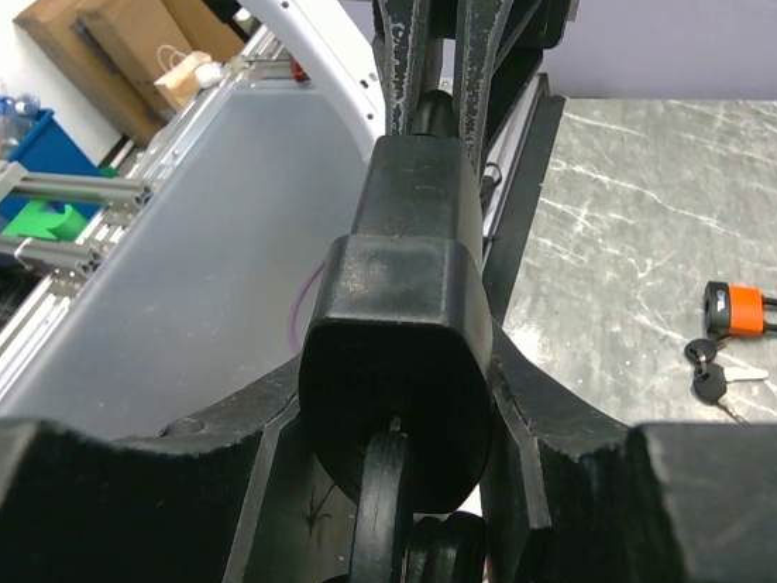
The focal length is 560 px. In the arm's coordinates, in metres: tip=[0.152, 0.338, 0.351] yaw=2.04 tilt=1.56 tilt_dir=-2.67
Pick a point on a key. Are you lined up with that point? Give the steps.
Key: at (711, 386)
Going straight down, the gripper lands at: (531, 568)
Offset right in the picture: about 0.159 m
Offset up in the picture: about 0.123 m
Picture right, in the arm's axes = (cos(yaw), sin(yaw)) = (cos(2.04), sin(2.04)) = (-0.452, 0.892)
Picture up, in the arm's axes = (-sin(yaw), cos(yaw)) = (-0.892, -0.452)
Move = offset right * picture right + offset up * picture up = 0.159 * (-0.452, 0.892) + 0.123 * (-0.892, -0.452) = (-0.182, 0.086) m
Target = tip + move = (0.152, 0.338) + (-0.182, 0.086) = (-0.030, 0.424) m
Length of the move = sqrt((-0.182)^2 + 0.086^2) = 0.201 m
Lined up (within 0.02 m)? 0.201 >= 0.02, so no
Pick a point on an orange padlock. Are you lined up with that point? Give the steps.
Orange padlock: at (732, 308)
Going straight down, the gripper lands at: (531, 568)
Offset right in the picture: about 0.190 m
Offset up in the picture: about 0.182 m
Picture right, in the arm's axes = (cos(yaw), sin(yaw)) = (cos(2.04), sin(2.04)) = (-0.452, 0.892)
Picture up, in the arm's axes = (-sin(yaw), cos(yaw)) = (-0.892, -0.452)
Move = offset right * picture right + offset up * picture up = 0.190 * (-0.452, 0.892) + 0.182 * (-0.892, -0.452) = (-0.248, 0.087) m
Target = tip + move = (0.152, 0.338) + (-0.248, 0.087) = (-0.096, 0.425) m
Length of the move = sqrt((-0.248)^2 + 0.087^2) = 0.263 m
Lined up (within 0.02 m)? 0.263 >= 0.02, so no
